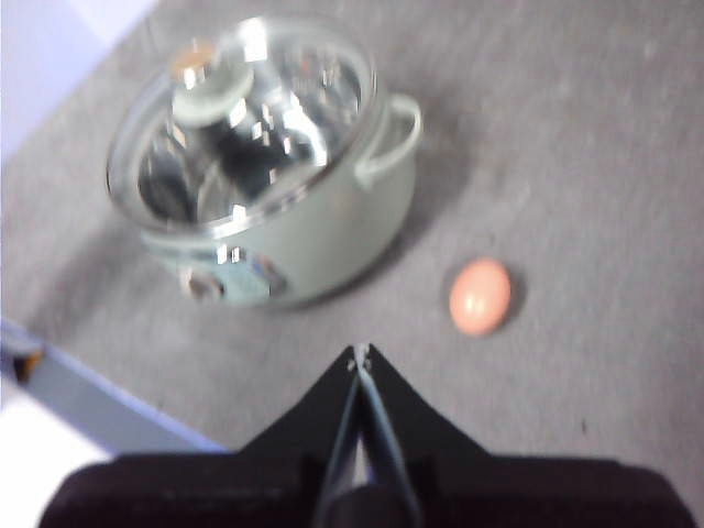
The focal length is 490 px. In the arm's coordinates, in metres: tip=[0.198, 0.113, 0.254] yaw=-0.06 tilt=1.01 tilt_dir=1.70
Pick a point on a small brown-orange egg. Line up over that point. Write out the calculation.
Small brown-orange egg: at (480, 296)
Spot straight below the gripper: (463, 510)
Gap right in the image ≈ 0.033 m
Gap up in the image ≈ 0.134 m
Image right, in the arm's axes = (cos(yaw), sin(yaw)) = (cos(-0.06), sin(-0.06)) = (0.998, -0.060)
Image up, in the arm's axes = (-sin(yaw), cos(yaw)) = (0.060, 0.998)
Move = gap right * image right + gap up * image up = 0.033 * (0.998, -0.060) + 0.134 * (0.060, 0.998) = (0.041, 0.132) m
Goal = tip + move = (0.198, 0.113) + (0.041, 0.132) = (0.239, 0.245) m
Distance to move = sqrt(0.041^2 + 0.132^2) = 0.138 m
Lined up to begin with (within 0.02 m)? 0.138 >= 0.02, so no
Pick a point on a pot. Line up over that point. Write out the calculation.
Pot: at (262, 160)
Spot straight below the gripper: (463, 510)
Gap right in the image ≈ -0.169 m
Gap up in the image ≈ 0.338 m
Image right, in the arm's axes = (cos(yaw), sin(yaw)) = (cos(-0.06), sin(-0.06)) = (0.998, -0.060)
Image up, in the arm's axes = (-sin(yaw), cos(yaw)) = (0.060, 0.998)
Move = gap right * image right + gap up * image up = -0.169 * (0.998, -0.060) + 0.338 * (0.060, 0.998) = (-0.148, 0.347) m
Goal = tip + move = (0.198, 0.113) + (-0.148, 0.347) = (0.050, 0.460) m
Distance to move = sqrt((-0.148)^2 + 0.347^2) = 0.377 m
Lined up to begin with (within 0.02 m)? 0.377 >= 0.02, so no
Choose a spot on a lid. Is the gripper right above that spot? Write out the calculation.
Lid: at (223, 151)
Spot straight below the gripper: (463, 510)
Gap right in the image ≈ -0.200 m
Gap up in the image ≈ 0.336 m
Image right, in the arm's axes = (cos(yaw), sin(yaw)) = (cos(-0.06), sin(-0.06)) = (0.998, -0.060)
Image up, in the arm's axes = (-sin(yaw), cos(yaw)) = (0.060, 0.998)
Move = gap right * image right + gap up * image up = -0.200 * (0.998, -0.060) + 0.336 * (0.060, 0.998) = (-0.179, 0.347) m
Goal = tip + move = (0.198, 0.113) + (-0.179, 0.347) = (0.019, 0.460) m
Distance to move = sqrt((-0.179)^2 + 0.347^2) = 0.390 m
Lined up (within 0.02 m)? 0.390 >= 0.02, so no
